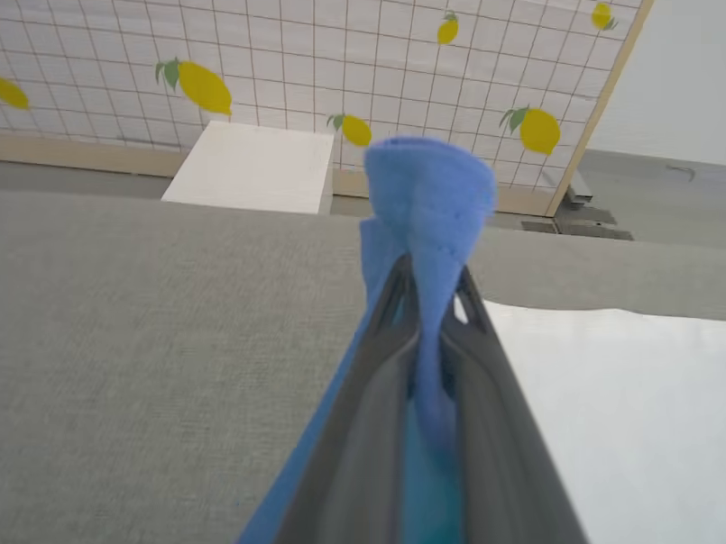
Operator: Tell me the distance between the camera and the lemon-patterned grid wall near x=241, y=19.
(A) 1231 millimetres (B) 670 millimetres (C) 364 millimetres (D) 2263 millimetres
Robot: B
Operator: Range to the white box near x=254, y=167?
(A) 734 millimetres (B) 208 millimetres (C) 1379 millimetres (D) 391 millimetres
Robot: A
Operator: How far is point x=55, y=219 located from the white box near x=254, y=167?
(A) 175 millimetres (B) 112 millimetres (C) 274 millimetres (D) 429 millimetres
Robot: D
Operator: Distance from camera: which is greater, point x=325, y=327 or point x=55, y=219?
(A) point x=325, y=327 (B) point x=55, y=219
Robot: B
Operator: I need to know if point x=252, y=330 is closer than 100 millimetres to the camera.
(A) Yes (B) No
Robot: B
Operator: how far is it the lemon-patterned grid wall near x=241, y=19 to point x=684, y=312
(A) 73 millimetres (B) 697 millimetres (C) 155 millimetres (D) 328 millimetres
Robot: B
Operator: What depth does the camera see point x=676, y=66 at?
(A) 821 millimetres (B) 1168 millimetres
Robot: A
